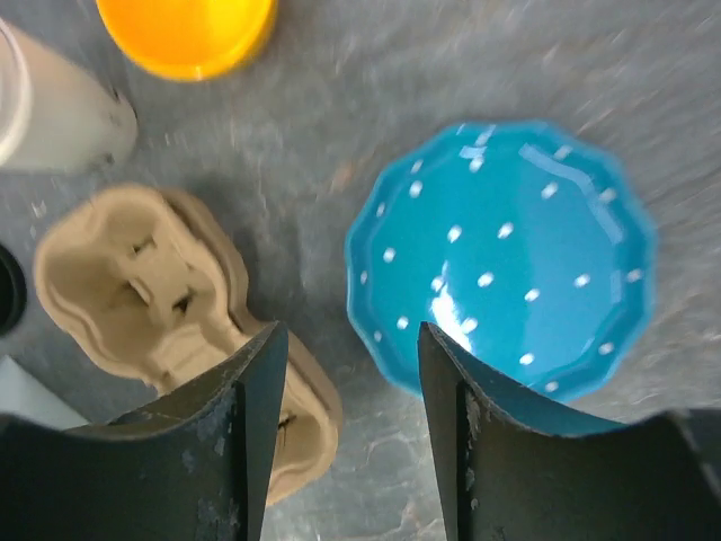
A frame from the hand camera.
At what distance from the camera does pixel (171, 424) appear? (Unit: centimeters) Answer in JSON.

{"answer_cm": 6.9}

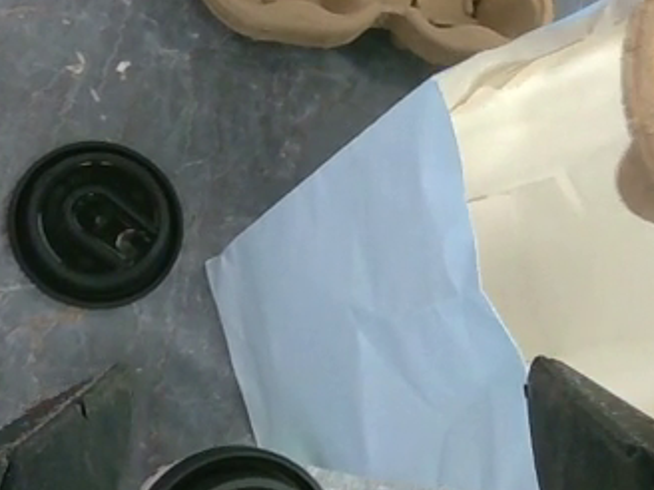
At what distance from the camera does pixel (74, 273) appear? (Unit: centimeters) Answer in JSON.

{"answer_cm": 39.3}

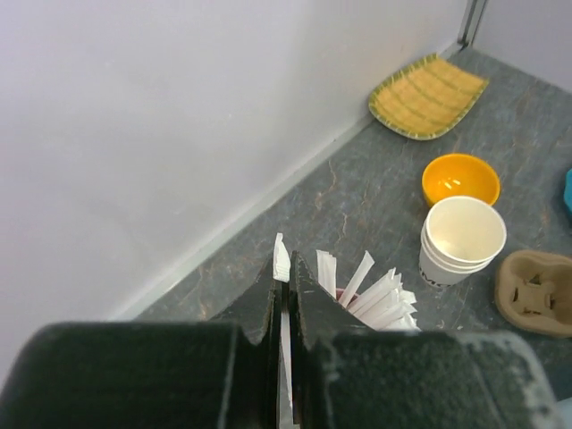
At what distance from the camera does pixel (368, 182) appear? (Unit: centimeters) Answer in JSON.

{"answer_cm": 63.1}

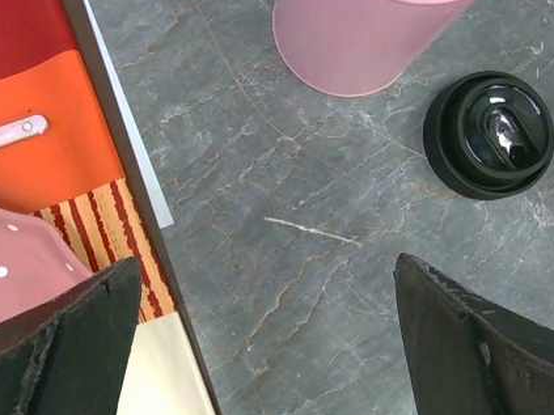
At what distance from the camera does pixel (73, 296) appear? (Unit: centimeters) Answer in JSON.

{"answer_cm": 11.0}

